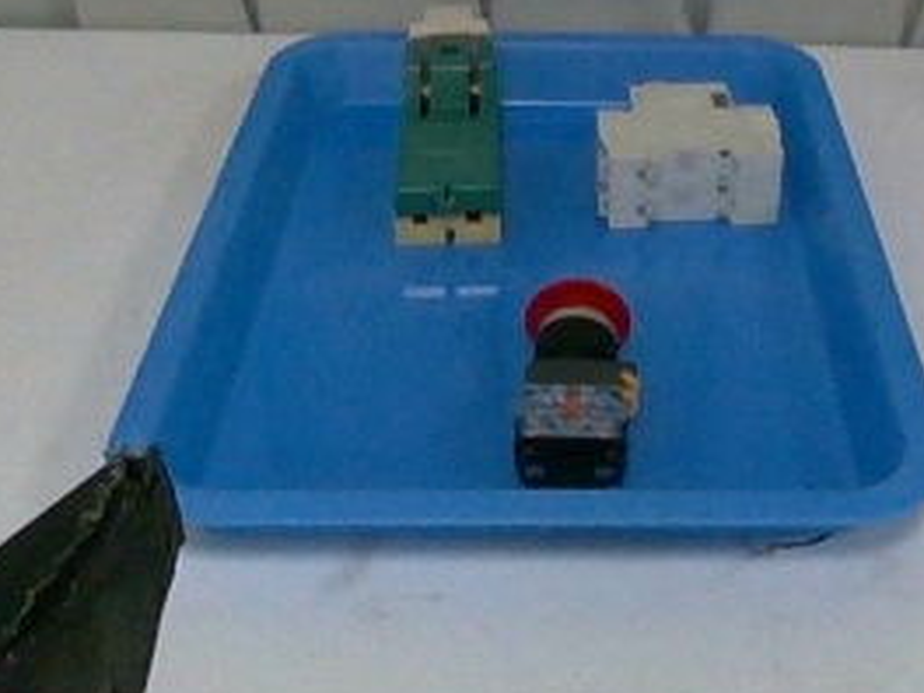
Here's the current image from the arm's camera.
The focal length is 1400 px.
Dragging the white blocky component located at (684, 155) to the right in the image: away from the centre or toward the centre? Away from the centre
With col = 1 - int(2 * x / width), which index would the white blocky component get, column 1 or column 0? Column 0
